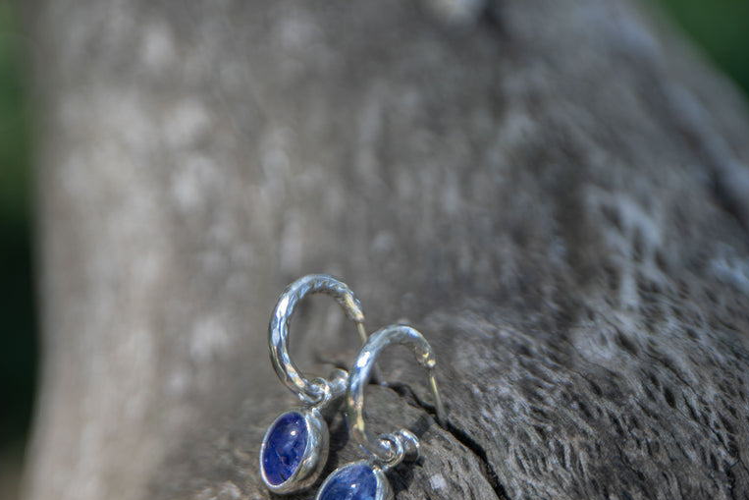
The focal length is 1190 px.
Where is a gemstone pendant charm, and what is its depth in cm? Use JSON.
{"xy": [294, 450], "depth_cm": 13.3}
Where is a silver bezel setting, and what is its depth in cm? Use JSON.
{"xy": [308, 454], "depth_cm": 13.2}
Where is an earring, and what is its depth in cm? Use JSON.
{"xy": [367, 477], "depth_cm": 13.0}
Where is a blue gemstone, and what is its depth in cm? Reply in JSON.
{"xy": [284, 448], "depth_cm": 13.4}
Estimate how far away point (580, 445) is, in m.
0.129
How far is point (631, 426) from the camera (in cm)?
13.0
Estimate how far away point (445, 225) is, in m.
0.169
